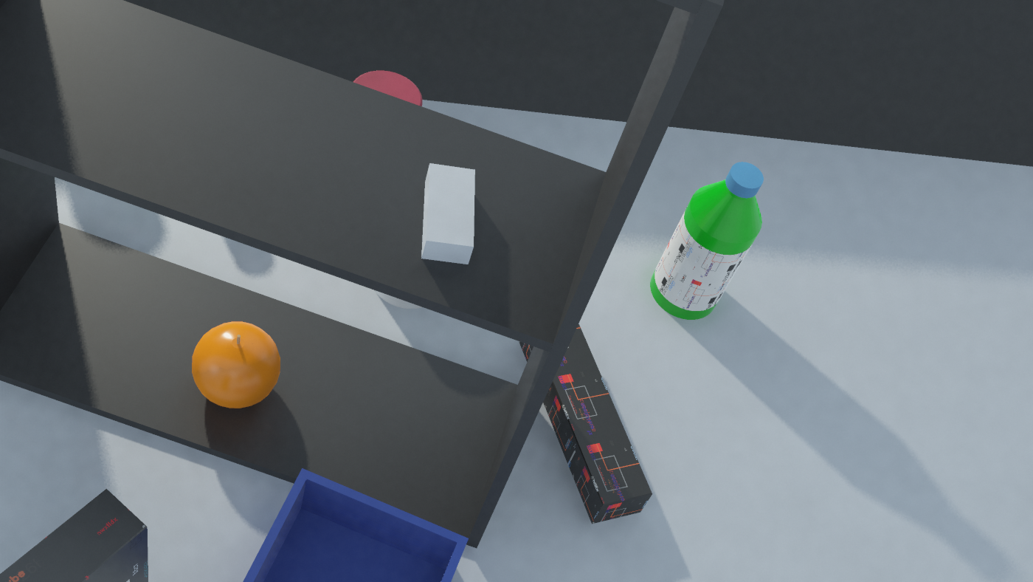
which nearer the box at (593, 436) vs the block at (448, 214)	the block
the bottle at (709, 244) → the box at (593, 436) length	8.0 inches
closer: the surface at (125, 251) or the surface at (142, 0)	the surface at (125, 251)
